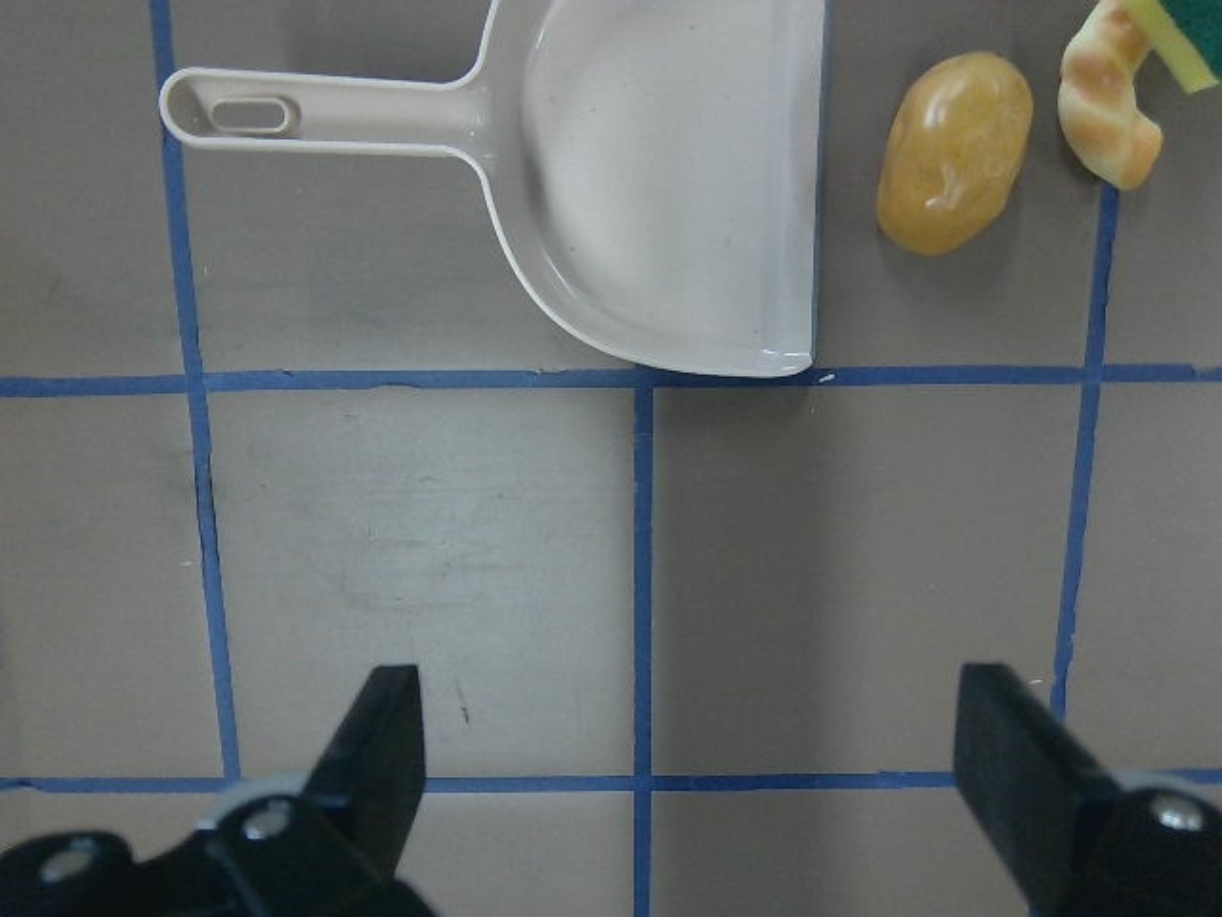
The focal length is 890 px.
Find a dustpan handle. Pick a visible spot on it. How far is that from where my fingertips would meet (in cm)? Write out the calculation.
Where the fingertips would meet: at (690, 673), depth ≈ 15.9 cm
Dustpan handle: at (218, 109), depth ≈ 38.2 cm
Forward = object depth − fingertip depth = 38.2 − 15.9 = 22.3 cm
Right of the fingertips ≈ -18.6 cm
Down from the fingertips ≈ -18.7 cm
Total distance = √(forward² + right² + down²) = √(22.3² + (-18.6)² + (-18.7)²) = 34.5 cm
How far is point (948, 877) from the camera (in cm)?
53.7
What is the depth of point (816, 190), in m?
0.46
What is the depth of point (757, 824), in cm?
52.8
